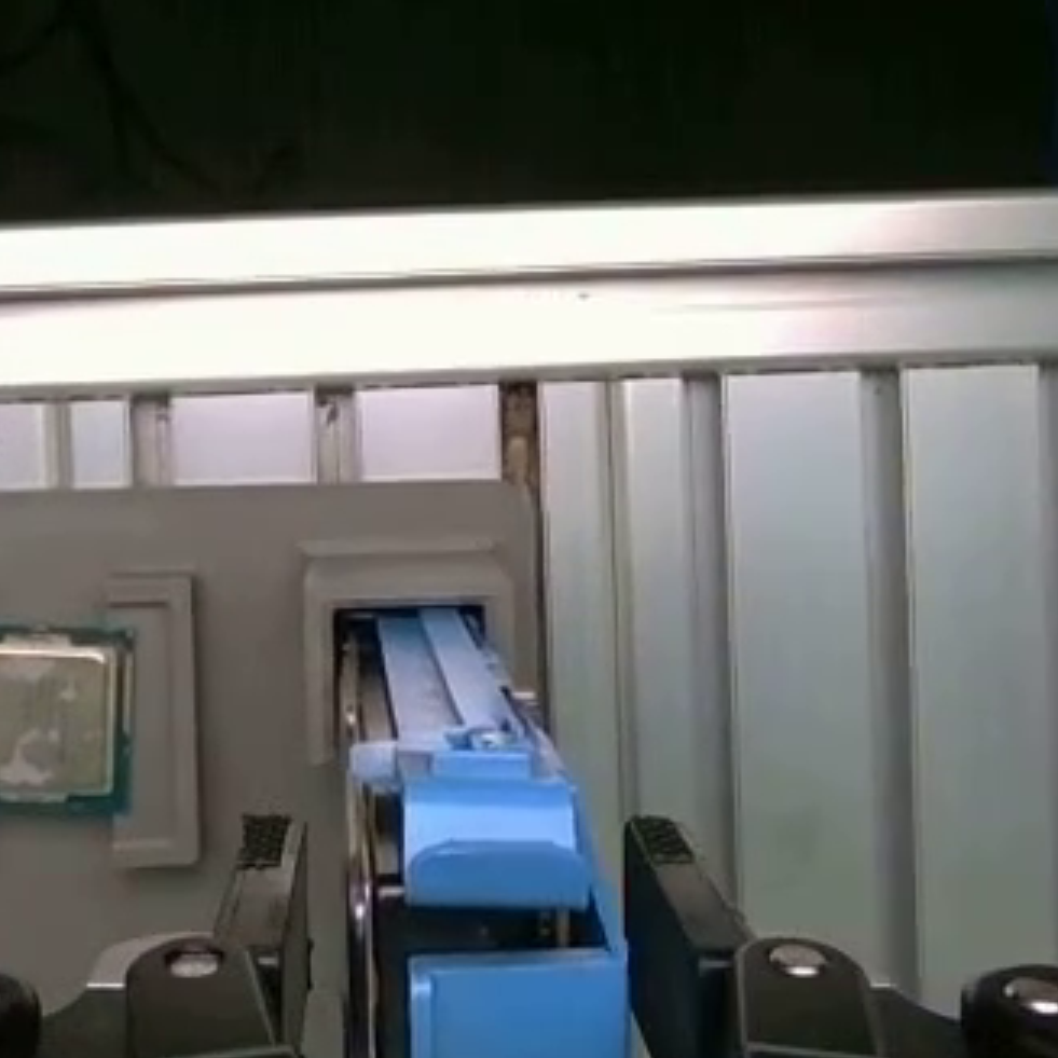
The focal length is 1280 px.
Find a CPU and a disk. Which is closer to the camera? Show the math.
CPU: pixel (40, 719), depth ≈ 25.4 cm
Disk: pixel (444, 697), depth ≈ 17.6 cm
Compare the depths: 17.6 < 25.4
Answer: disk
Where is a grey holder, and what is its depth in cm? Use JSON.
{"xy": [237, 551], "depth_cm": 26.7}
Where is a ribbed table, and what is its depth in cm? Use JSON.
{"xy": [920, 551], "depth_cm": 28.0}
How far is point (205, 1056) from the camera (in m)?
0.091
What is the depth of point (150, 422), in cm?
27.6
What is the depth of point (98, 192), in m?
1.096
